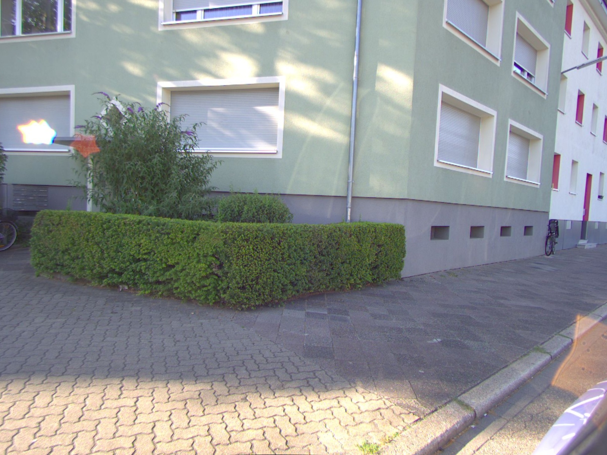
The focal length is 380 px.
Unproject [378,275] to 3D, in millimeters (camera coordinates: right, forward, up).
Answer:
(1364, 7008, -852)

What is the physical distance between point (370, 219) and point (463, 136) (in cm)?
432

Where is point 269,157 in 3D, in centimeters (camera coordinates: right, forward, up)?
(-77, 829, 149)

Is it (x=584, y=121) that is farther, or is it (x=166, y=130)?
(x=584, y=121)

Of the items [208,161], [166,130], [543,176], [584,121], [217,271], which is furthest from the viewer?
[584,121]

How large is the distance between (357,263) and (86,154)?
4.77 meters

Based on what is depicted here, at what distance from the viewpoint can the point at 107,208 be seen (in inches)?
252

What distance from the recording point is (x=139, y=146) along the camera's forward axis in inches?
229

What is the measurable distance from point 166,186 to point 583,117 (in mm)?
19396

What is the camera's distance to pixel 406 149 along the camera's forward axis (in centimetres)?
774

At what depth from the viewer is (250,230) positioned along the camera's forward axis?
190 inches

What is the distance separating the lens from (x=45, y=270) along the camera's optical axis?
5524 mm

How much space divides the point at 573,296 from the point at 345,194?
4.60 metres

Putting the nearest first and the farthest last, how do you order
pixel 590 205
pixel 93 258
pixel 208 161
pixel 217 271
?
pixel 217 271 < pixel 93 258 < pixel 208 161 < pixel 590 205

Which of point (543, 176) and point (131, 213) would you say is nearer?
point (131, 213)

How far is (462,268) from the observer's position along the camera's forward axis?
9.44 metres

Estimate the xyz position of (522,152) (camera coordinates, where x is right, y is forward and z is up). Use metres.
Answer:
(7.15, 12.93, 2.37)

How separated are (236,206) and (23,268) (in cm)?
381

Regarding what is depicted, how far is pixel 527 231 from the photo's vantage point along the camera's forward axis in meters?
13.6

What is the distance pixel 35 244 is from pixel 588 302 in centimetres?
924

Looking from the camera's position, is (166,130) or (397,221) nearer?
(166,130)

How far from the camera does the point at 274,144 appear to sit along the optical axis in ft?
28.2

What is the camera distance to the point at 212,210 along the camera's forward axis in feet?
20.5
